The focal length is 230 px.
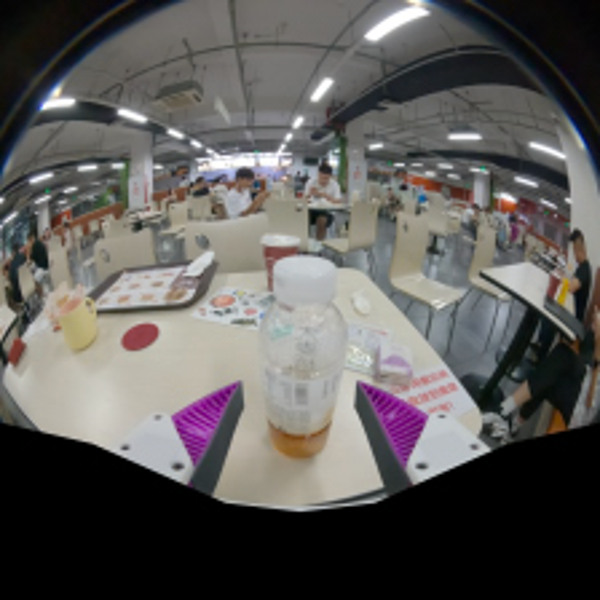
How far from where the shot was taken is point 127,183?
505.6 centimetres

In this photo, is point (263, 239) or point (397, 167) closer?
point (263, 239)

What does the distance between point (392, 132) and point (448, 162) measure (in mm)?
2262

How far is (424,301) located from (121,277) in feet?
4.770

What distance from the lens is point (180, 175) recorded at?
20.886ft

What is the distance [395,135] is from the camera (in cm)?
574.0

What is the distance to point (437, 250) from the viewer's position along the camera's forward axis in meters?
3.764

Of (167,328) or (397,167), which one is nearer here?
(167,328)

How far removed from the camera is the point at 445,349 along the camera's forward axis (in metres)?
1.561

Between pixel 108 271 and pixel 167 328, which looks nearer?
pixel 167 328

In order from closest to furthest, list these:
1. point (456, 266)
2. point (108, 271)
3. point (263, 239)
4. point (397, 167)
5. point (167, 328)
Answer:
point (167, 328) < point (263, 239) < point (108, 271) < point (456, 266) < point (397, 167)

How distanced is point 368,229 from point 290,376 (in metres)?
2.073

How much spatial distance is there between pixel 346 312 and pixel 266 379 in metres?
0.347

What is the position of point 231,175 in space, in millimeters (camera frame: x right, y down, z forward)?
(-2407, -4341, 7148)

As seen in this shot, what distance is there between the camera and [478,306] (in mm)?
2139

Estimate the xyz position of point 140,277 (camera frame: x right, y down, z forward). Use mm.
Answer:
(-519, -71, 629)

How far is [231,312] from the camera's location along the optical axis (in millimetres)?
479

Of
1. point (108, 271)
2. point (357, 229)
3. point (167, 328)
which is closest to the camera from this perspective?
point (167, 328)

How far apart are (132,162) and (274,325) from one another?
800.2 centimetres

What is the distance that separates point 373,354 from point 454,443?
0.310 meters

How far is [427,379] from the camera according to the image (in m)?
0.312

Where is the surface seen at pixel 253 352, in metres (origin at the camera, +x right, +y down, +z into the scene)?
(-0.077, 0.087, 0.372)

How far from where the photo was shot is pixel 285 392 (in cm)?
15.7
